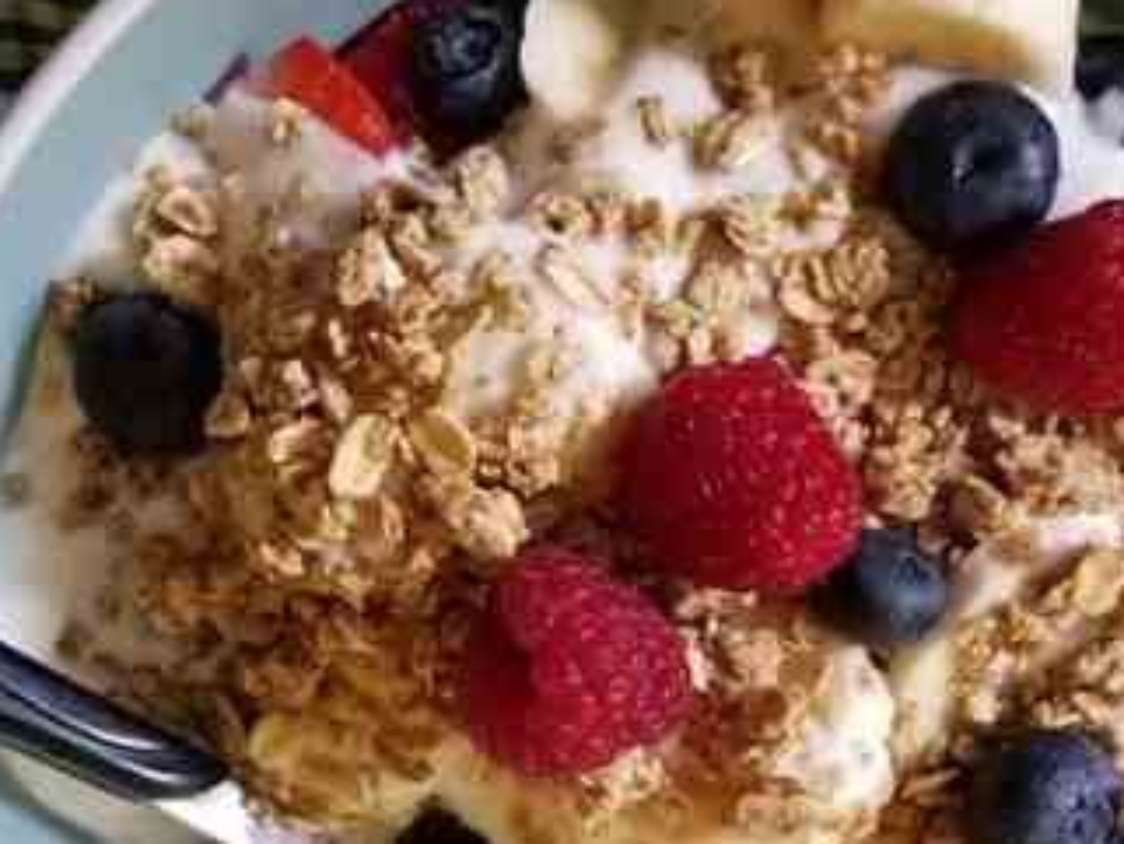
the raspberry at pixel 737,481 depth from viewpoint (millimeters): 368
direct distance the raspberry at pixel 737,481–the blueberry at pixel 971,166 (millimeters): 38
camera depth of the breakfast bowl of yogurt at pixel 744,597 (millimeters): 386
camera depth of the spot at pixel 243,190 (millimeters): 392
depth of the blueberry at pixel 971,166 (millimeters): 378
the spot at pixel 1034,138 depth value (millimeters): 380
